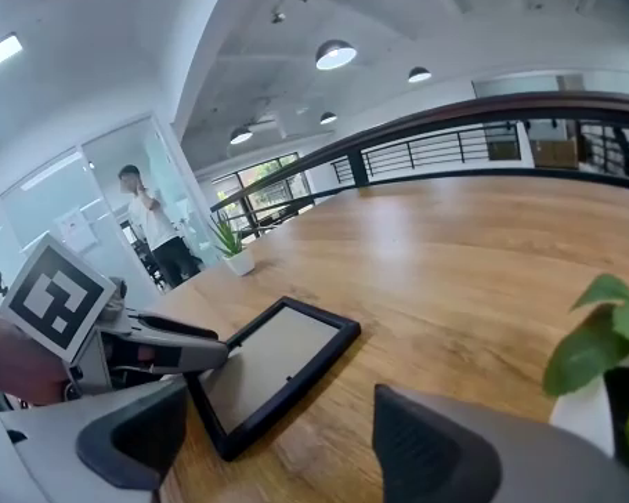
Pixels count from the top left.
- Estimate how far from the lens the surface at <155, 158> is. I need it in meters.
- Roughly 2.205 m from the viewpoint.
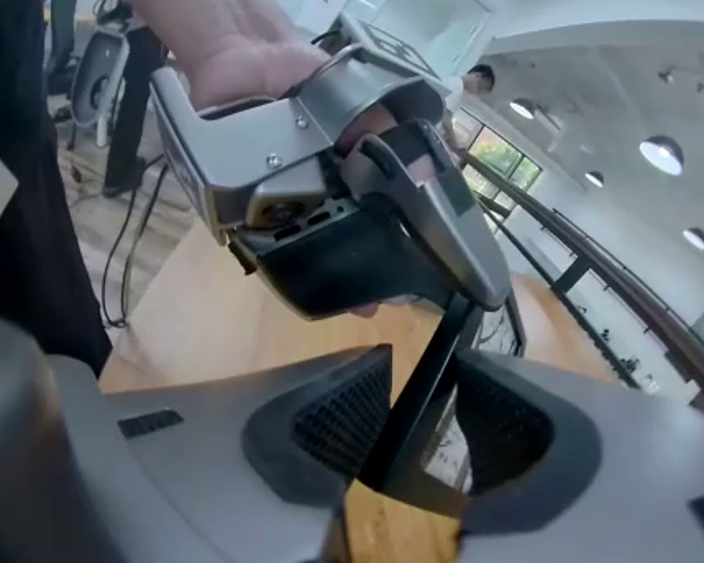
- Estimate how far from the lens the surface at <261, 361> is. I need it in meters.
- Roughly 0.268 m from the viewpoint.
